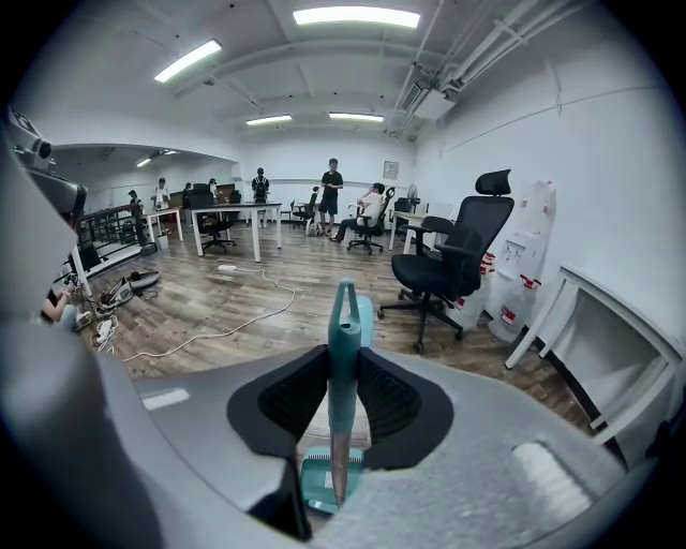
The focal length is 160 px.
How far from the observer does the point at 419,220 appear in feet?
6.215

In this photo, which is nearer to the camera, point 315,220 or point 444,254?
point 444,254

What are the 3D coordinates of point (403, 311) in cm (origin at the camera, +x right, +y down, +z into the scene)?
(52.0, 34.8, 130.1)

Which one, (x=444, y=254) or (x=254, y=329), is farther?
(x=444, y=254)

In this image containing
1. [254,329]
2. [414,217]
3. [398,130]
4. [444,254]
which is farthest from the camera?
[398,130]

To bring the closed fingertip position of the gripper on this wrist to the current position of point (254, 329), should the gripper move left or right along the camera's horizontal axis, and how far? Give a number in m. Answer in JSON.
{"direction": "left", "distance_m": 0.587}

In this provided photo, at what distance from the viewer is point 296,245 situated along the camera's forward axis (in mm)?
2841

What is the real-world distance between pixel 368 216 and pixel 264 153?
4413mm

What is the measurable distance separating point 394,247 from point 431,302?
2.096m

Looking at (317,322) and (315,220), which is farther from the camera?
(315,220)

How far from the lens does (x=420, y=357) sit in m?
0.869

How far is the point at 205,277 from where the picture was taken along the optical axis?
151.4 centimetres

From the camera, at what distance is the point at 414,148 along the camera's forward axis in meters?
3.878

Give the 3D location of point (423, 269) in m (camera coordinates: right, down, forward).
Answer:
(0.522, -0.006, 0.968)

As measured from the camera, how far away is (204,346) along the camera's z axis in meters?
0.767

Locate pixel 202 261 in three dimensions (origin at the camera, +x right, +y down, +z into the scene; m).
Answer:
(-1.996, -0.135, 1.875)

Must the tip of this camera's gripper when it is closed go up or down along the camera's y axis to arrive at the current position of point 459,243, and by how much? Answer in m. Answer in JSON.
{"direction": "up", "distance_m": 0.245}

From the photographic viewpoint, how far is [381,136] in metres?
3.835

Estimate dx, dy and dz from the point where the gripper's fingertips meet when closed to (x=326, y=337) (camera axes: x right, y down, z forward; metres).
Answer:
(-0.097, 0.382, 0.899)

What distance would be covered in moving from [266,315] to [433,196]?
3.655m

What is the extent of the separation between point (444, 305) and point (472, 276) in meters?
0.595

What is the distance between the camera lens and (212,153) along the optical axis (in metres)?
3.078

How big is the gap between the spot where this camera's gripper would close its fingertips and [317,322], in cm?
108.5

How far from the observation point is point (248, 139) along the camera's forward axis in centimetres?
397.4

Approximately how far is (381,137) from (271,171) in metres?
3.485

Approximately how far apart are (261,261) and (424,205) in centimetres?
363.6

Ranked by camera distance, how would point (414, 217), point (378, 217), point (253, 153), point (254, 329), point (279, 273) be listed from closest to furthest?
point (254, 329), point (279, 273), point (414, 217), point (378, 217), point (253, 153)
